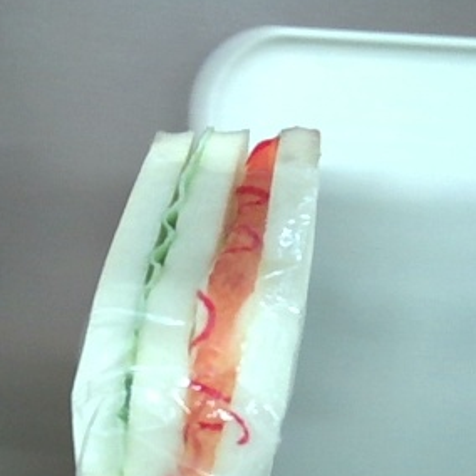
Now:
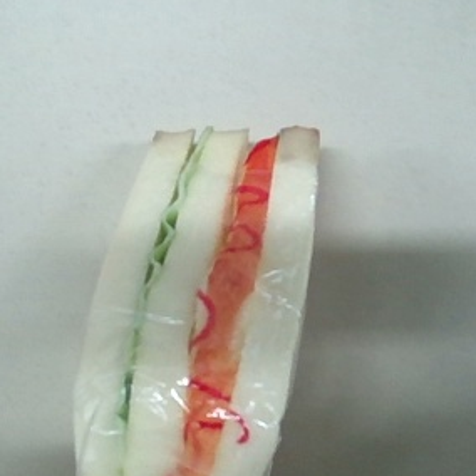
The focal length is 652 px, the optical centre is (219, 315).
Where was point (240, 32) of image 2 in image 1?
out of view
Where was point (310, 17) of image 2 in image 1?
out of view
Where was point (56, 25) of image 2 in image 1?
[413, 145]
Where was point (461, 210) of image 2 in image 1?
out of view
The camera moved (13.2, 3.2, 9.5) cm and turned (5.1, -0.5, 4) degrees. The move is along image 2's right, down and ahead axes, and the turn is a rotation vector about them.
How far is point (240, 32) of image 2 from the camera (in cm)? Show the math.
Match in image 1: out of view, so can't triangulate
Depth by eye ≈ 19.2 cm
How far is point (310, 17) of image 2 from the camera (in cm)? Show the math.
Match in image 1: out of view, so can't triangulate
Depth by eye ≈ 19.0 cm
